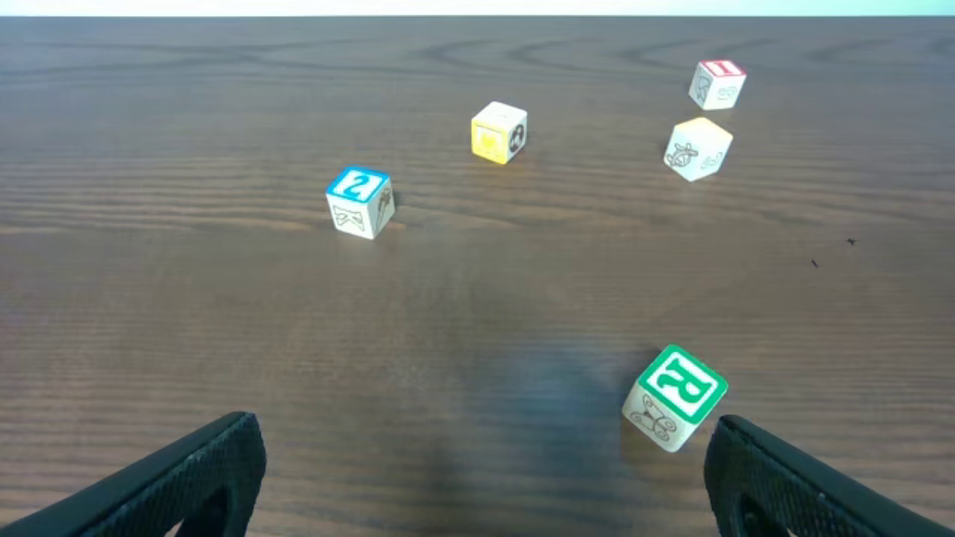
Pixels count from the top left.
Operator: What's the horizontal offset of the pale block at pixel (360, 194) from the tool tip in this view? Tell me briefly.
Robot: Should be 7.1 centimeters to the left.
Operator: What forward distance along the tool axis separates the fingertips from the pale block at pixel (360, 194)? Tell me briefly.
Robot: 20.5 centimeters more.
